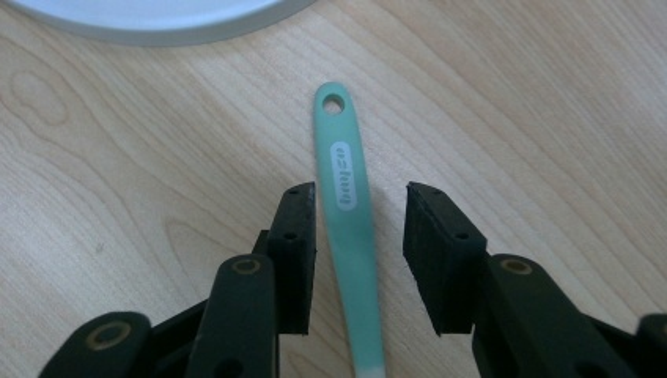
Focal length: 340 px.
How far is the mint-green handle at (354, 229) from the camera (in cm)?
12.6
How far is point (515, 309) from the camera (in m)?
0.057
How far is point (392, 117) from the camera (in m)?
0.131
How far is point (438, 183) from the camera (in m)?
0.132
